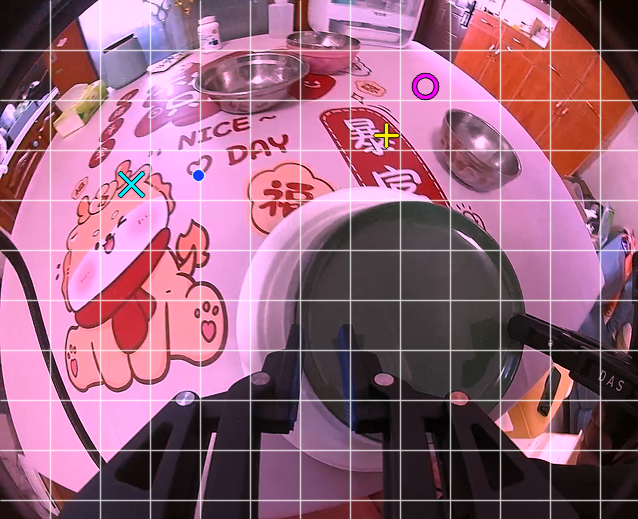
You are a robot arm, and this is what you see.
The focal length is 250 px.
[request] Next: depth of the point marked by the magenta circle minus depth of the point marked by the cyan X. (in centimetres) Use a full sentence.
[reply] Taking the point marked by the cyan X as the reference, the point marked by the magenta circle is farther away by 12 cm.
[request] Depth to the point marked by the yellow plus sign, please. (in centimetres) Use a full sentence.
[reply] The point marked by the yellow plus sign appears at a camera distance of 26 cm.
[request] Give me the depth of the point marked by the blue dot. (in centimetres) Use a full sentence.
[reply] The photo places the point marked by the blue dot at a depth of 22 cm.
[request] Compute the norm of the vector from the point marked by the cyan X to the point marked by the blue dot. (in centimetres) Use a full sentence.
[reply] The direct distance between the point marked by the cyan X and the point marked by the blue dot works out to 10 cm.
